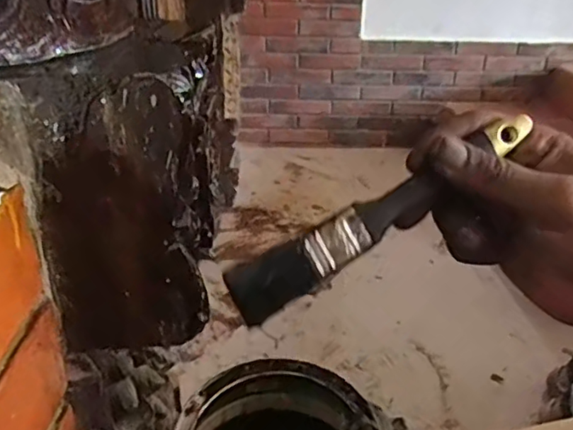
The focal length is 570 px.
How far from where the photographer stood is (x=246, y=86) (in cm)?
209.9

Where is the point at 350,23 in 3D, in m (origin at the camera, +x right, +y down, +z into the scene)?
(0.223, -0.673, 1.967)

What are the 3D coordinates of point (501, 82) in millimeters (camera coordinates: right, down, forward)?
(783, -484, 2048)

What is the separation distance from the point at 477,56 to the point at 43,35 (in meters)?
1.996

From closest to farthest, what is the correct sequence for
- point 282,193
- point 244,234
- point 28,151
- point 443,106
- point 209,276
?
point 28,151 < point 209,276 < point 244,234 < point 282,193 < point 443,106

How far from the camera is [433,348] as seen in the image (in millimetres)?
1210

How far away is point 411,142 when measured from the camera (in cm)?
209.4

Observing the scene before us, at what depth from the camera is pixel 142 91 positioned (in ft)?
0.773

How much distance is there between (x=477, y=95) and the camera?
2069 millimetres

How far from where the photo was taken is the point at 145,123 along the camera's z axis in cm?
24.1

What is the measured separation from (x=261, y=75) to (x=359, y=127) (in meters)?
0.414

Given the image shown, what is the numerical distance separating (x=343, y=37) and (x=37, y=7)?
6.126ft

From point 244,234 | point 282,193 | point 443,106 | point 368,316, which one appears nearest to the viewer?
point 368,316

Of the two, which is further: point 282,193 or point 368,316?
point 282,193

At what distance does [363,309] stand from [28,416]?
3.486 ft

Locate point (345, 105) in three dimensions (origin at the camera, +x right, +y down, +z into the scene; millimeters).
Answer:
(217, -405, 2080)

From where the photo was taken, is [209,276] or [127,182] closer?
[127,182]

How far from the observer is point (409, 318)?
121.8 centimetres

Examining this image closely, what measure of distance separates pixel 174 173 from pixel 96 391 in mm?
150

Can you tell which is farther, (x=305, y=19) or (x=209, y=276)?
(x=305, y=19)

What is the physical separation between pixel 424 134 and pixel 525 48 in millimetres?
472

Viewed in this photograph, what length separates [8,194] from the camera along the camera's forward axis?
23.3 centimetres

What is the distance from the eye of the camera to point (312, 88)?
2123 millimetres
